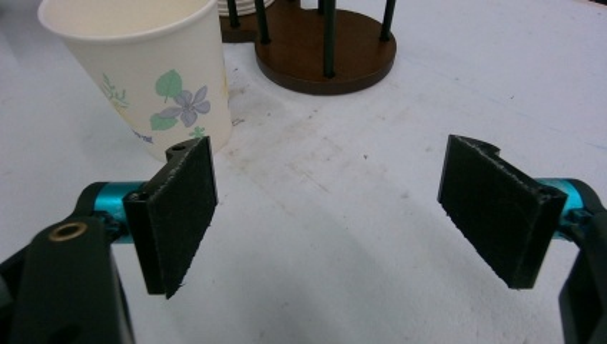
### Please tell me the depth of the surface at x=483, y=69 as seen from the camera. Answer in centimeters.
23.2 cm

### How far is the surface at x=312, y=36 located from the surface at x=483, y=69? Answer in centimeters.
13.1 cm

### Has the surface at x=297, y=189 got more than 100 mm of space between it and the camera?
yep

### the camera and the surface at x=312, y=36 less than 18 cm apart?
nope

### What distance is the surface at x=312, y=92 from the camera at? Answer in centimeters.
21.0 cm

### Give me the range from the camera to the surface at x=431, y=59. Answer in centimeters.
24.0 cm

